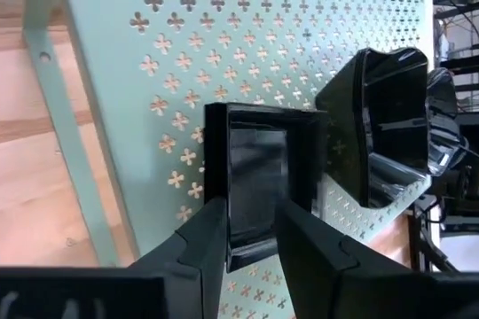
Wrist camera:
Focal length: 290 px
Homework: given the wrist camera view, must the robot's hand move up or down to point directly at the square plate @ column 260, row 151?
up
How far must the end effector move forward until its tips are level with the square plate @ column 260, row 151? Give it in m. A rough figure will do. Digits only.
0.03
